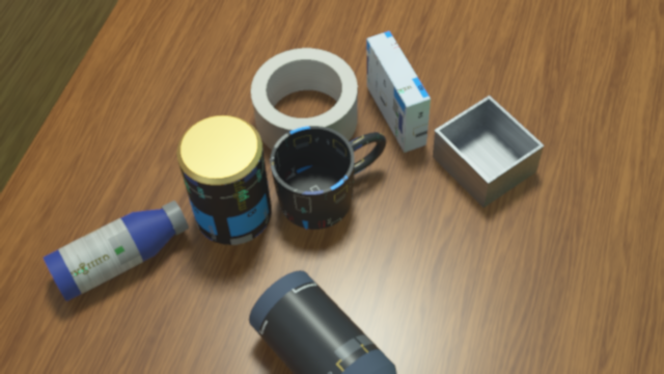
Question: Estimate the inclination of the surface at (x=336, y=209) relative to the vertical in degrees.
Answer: About 4°.

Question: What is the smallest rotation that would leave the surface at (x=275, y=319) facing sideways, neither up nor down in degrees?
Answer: About 51°.

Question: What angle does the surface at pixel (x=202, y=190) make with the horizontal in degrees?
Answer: About 90°.

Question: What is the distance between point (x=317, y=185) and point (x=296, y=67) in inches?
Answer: About 5 in.

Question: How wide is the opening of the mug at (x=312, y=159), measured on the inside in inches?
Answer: About 3 in.

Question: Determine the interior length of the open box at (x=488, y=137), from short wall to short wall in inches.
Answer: About 3 in.

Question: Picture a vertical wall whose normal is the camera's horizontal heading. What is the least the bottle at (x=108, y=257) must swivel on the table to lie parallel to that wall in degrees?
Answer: About 32°.

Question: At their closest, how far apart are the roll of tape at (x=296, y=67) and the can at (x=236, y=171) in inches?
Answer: About 2 in.

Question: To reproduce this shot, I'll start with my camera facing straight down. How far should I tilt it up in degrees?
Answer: About 34°.

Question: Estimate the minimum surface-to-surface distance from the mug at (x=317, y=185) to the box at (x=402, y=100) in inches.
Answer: About 1 in.

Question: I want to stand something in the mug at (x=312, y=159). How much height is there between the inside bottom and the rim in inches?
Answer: About 2 in.

